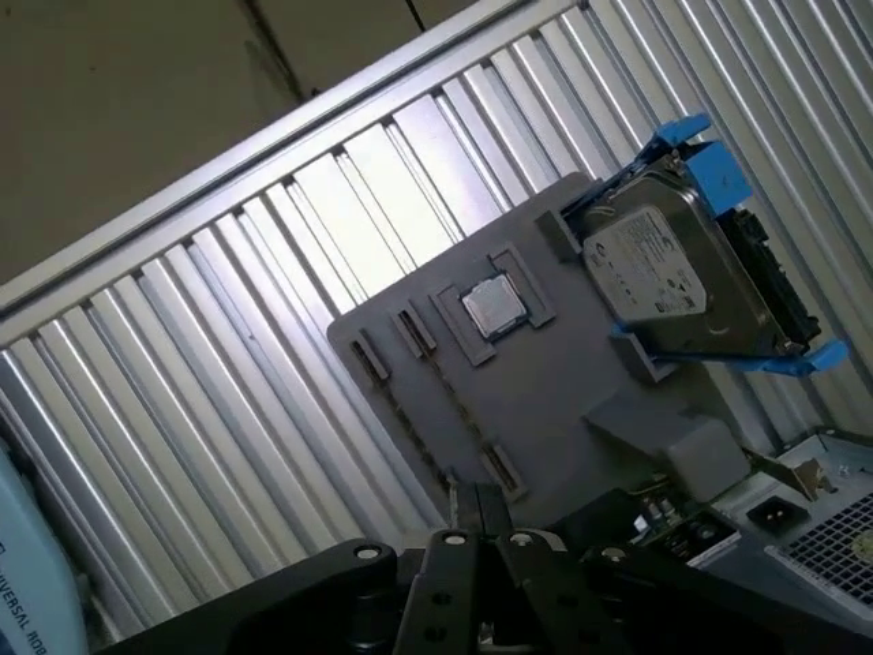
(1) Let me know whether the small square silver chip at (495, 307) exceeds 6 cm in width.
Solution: No.
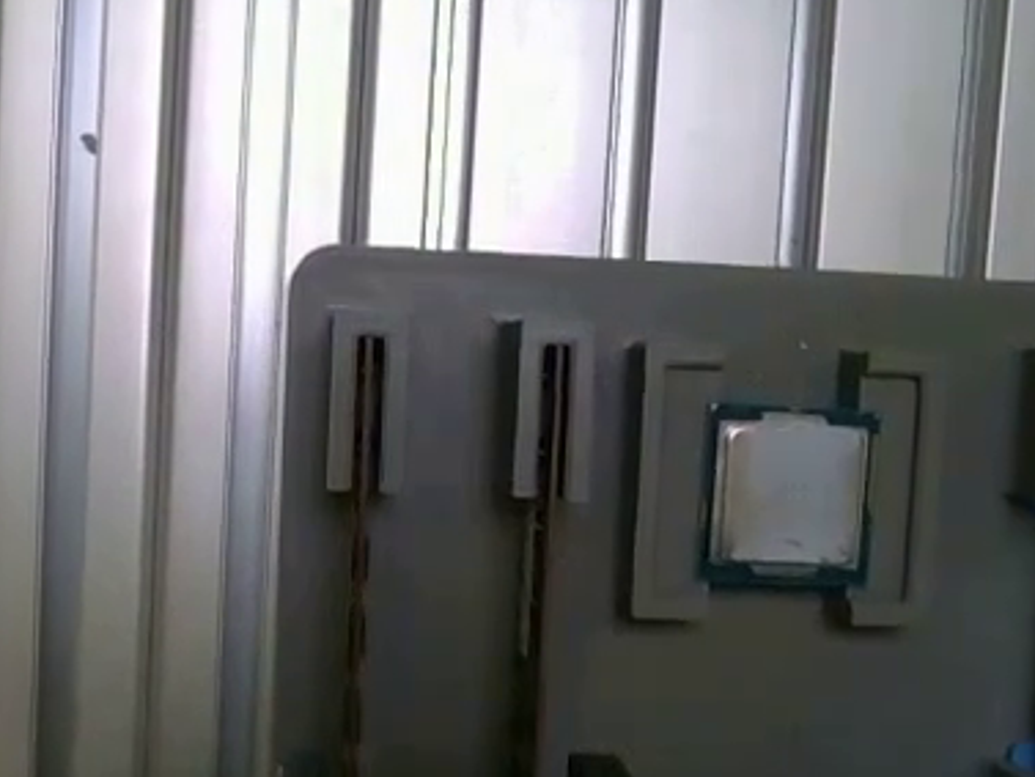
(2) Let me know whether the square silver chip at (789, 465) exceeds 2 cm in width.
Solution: Yes.
